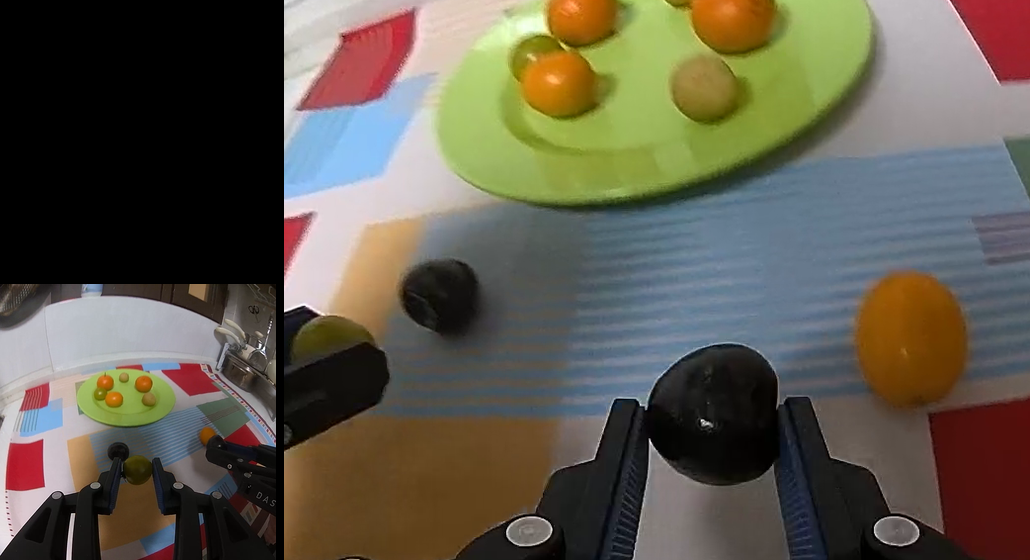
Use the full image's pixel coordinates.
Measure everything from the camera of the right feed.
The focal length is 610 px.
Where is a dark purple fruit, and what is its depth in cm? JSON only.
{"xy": [714, 428], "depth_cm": 10.8}
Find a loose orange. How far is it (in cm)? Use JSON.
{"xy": [910, 337], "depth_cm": 14.8}
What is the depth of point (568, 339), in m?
0.200
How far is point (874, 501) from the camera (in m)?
0.086
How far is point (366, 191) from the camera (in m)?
0.285
